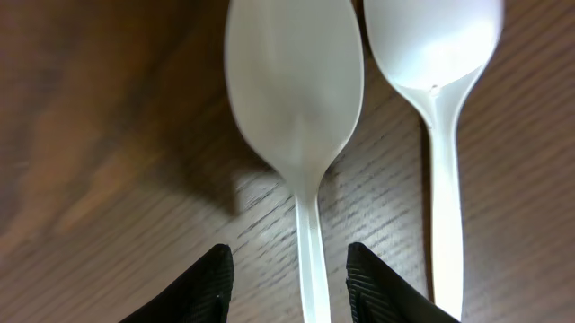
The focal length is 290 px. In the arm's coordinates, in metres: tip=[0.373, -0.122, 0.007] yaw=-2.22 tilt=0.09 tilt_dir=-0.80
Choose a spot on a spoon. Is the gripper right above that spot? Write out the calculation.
Spoon: at (294, 54)
Spot straight below the gripper: (284, 235)
Error right in the image ≈ 0.003 m
Error up in the image ≈ 0.065 m
Image right, in the arm's axes = (cos(yaw), sin(yaw)) = (cos(-2.22), sin(-2.22)) = (-0.605, -0.797)
Image up, in the arm's axes = (-sin(yaw), cos(yaw)) = (0.797, -0.605)
Move = error right × image right + error up × image up = 0.003 × (-0.605, -0.797) + 0.065 × (0.797, -0.605) = (0.050, -0.042) m
New position = tip + move = (0.373, -0.122) + (0.050, -0.042) = (0.423, -0.164) m
Length of the move = √(0.050² + (-0.042)²) = 0.065 m
Lined up (within 0.02 m)? 0.065 ≥ 0.02, so no
